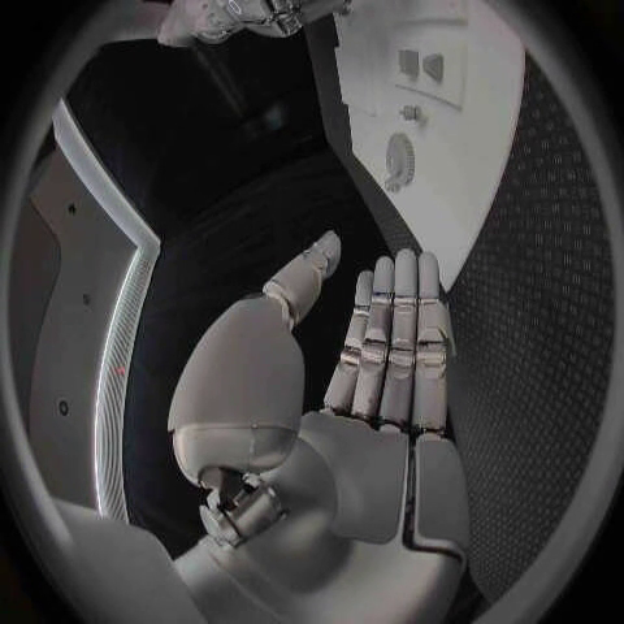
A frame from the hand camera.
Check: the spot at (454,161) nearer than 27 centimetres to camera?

Yep.

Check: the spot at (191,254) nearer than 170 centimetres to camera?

Yep.

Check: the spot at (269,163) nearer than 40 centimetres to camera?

Nope.

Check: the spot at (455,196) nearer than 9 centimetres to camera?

Nope.

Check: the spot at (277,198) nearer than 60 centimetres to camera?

Nope.

